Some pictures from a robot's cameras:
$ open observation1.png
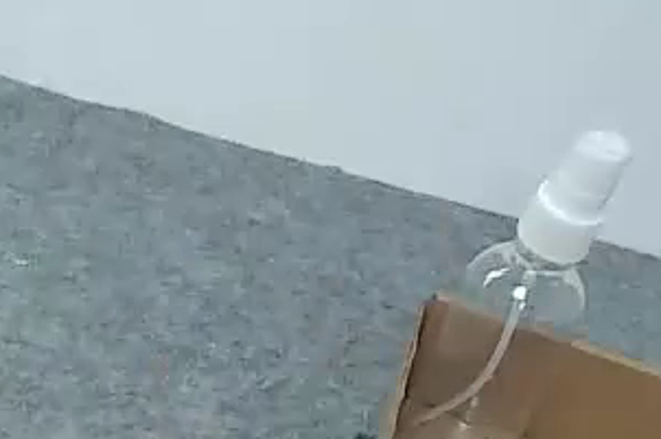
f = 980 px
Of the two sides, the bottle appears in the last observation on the right.
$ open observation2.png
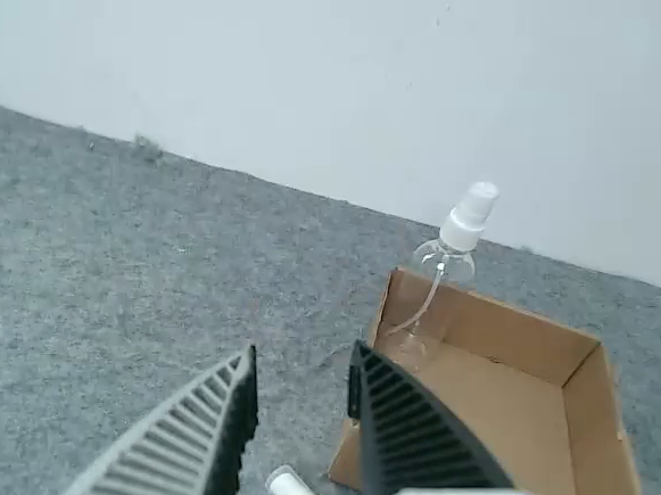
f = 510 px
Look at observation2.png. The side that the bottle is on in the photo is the right.
